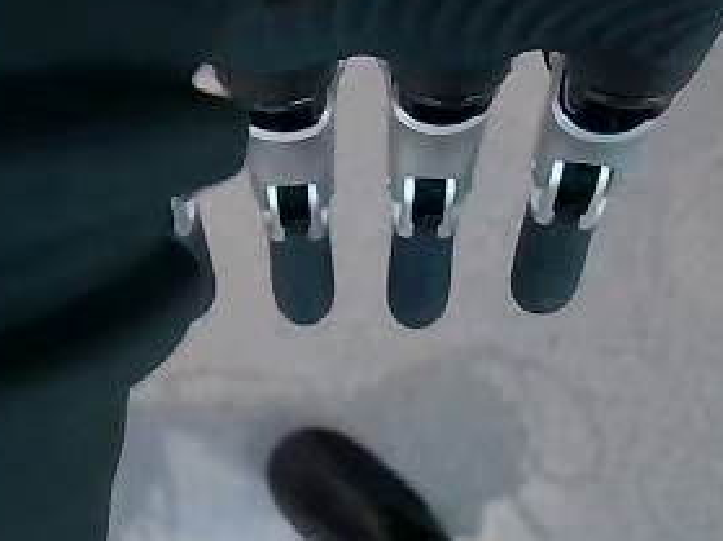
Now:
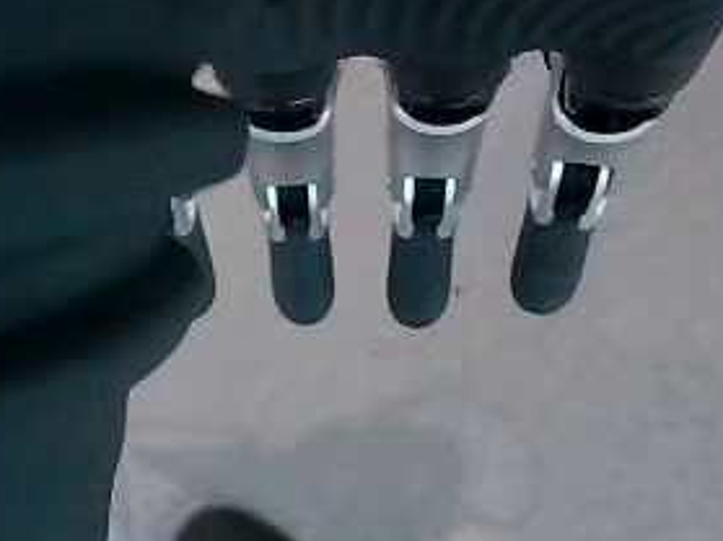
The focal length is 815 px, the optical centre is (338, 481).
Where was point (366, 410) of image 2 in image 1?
[469, 337]
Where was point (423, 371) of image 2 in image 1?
hidden
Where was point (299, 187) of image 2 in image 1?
on the gripper
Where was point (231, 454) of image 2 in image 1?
[328, 378]
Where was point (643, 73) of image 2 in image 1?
on the gripper
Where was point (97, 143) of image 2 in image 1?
on the gripper
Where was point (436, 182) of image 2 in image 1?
on the gripper
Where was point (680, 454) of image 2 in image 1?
out of view
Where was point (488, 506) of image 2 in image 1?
[593, 440]
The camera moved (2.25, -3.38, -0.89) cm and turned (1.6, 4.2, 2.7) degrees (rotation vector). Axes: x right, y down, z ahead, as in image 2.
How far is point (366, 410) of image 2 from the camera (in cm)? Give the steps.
Match in image 1: (469, 337)
Lens distortion: small
With the camera's turn undone = (469, 337) rotated by (-1.6, -4.2, -2.7) degrees = (402, 357)
Shift in y = 357 - 410 = -53 px
Pixels from centre = 357 - 481 = -124 px
Depth = (focal length × move down - pixels from centre × move ahead) / shift = (815 × (-3.38) - (-124) × (-0.89)) / (-53) = (-2754.7 - 110.36) / (-53) = -2865.06 / (-53) = 54.1 cm
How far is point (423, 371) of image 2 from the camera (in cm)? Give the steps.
Match in image 1: hidden, so can't triangulate
Depth by eye ≈ 54.0 cm
